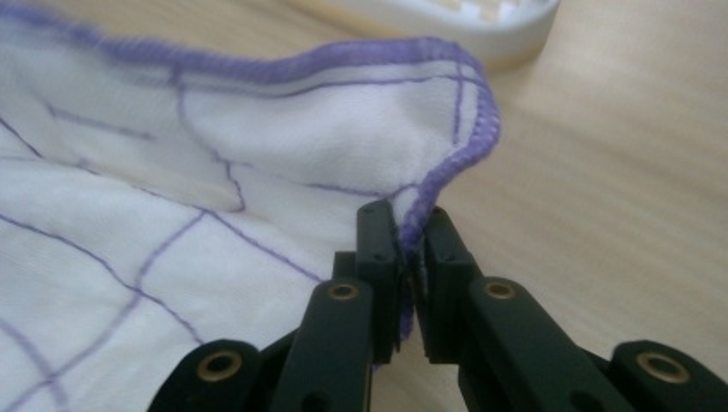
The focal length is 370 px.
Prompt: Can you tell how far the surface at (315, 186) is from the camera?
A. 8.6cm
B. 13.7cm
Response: B

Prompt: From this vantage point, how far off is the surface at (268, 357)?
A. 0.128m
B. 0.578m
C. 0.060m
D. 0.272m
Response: C

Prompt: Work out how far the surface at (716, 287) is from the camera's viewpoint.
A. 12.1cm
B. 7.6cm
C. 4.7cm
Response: A

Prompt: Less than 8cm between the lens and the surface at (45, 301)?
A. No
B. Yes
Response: A

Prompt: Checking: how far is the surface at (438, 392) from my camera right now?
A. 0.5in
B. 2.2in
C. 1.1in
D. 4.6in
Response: D

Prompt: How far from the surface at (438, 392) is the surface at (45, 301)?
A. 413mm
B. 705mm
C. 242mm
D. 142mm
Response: D

